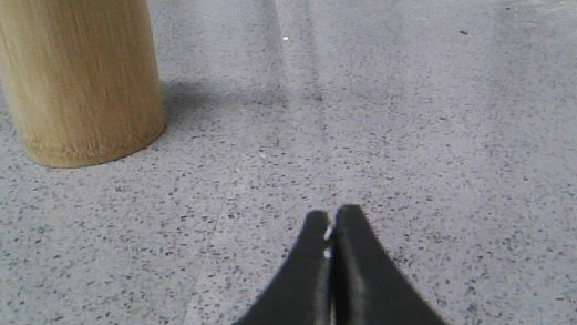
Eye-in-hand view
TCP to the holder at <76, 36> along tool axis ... 16.4 cm
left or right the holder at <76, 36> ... Left
